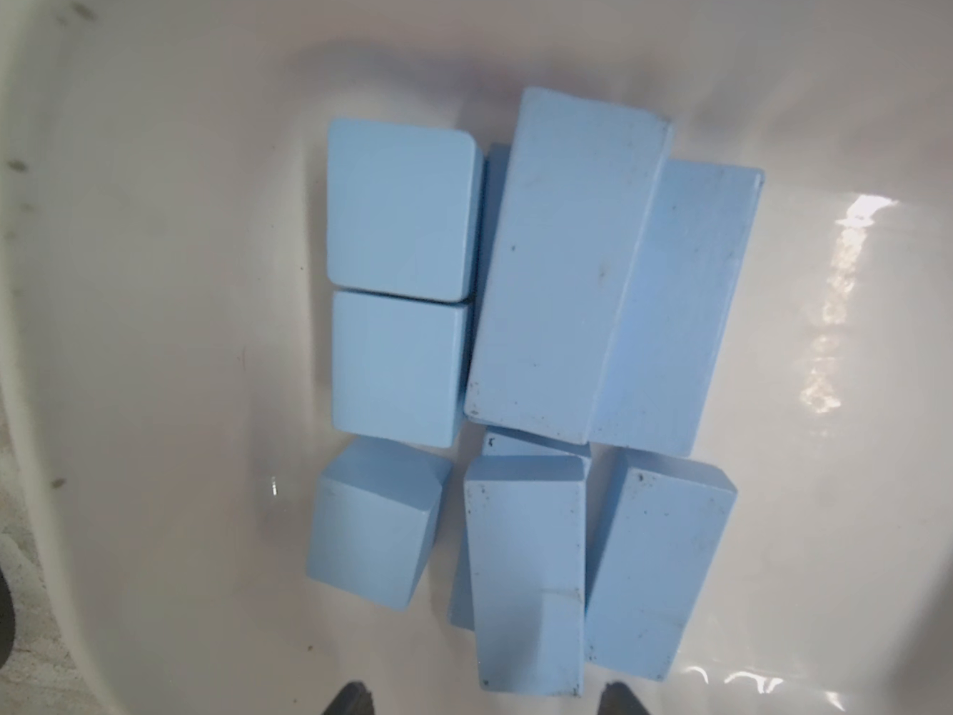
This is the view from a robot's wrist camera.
Turn this photo 90° to the right: does the long blue brick at <590, 151> end up below or above the small blue block at <380, 488>? Answer: Below
Using column numbers that increase to the right, is the column of the small blue block at <380, 488> the smaller number compared with the long blue brick at <590, 151>? Answer: Yes
